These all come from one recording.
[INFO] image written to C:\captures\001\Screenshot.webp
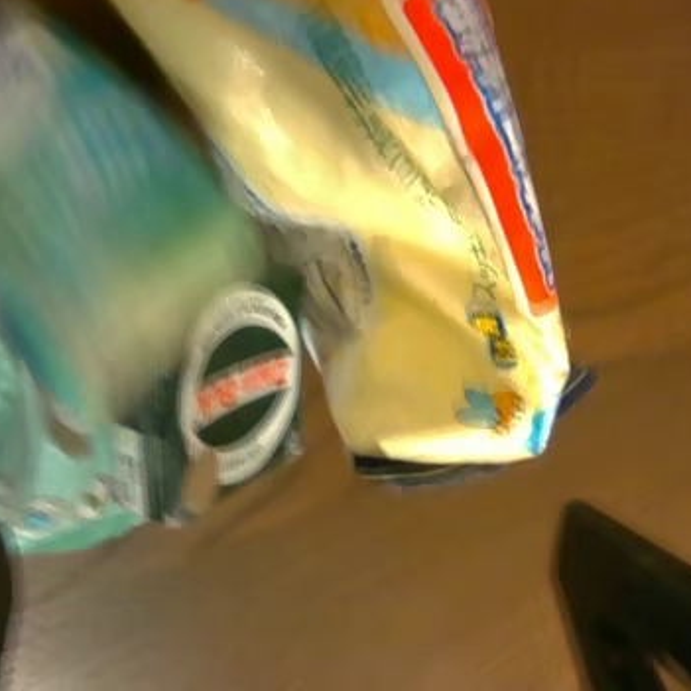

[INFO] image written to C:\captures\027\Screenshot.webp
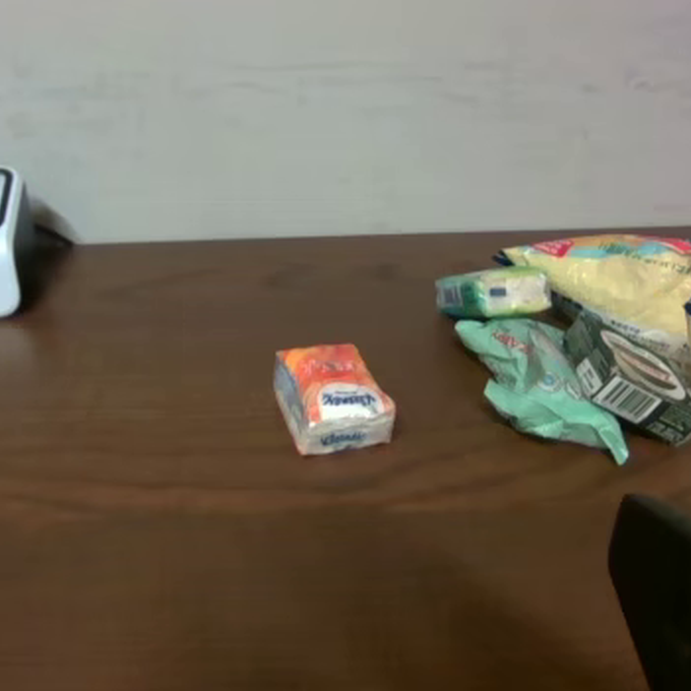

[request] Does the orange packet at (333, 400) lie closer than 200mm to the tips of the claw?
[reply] Nope
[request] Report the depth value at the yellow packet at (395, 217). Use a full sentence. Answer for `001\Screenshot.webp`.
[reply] The range from the camera to the yellow packet at (395, 217) is 159mm.
